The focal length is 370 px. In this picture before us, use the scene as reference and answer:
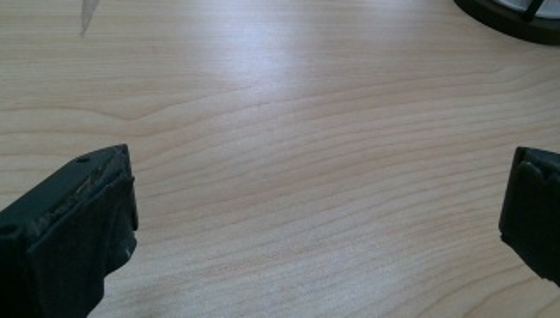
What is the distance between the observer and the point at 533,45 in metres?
0.26

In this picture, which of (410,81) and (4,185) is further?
(410,81)

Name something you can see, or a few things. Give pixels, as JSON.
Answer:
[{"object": "black wire holder", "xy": [518, 28]}]

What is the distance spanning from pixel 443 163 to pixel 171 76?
5.26 inches

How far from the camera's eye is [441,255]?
13.5 cm

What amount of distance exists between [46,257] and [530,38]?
0.31 metres

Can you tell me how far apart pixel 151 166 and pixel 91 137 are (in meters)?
0.03

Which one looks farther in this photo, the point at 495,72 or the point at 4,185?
the point at 495,72

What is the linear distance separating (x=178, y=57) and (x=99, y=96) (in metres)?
0.05

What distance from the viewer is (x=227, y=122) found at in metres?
0.17

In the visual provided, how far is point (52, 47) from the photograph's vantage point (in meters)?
0.18

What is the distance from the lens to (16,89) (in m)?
0.16

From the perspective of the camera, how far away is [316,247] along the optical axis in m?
0.13

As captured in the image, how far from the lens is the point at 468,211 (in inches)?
5.92

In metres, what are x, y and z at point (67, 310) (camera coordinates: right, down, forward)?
(-0.037, 0.026, 0.064)

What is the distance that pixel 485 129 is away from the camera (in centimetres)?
18.8

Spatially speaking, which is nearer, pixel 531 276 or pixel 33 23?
pixel 531 276

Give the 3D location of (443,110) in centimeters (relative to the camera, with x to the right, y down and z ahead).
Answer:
(8.5, -2.5, 19.2)
